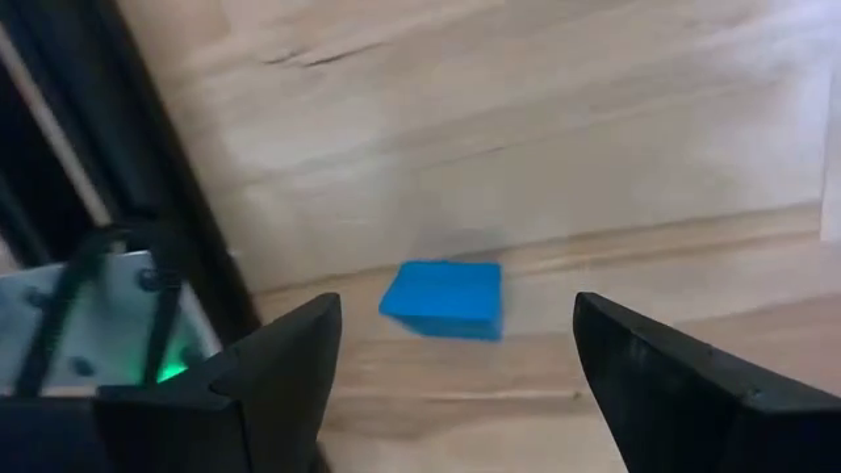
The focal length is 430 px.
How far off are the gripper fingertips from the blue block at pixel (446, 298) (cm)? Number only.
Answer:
0.6
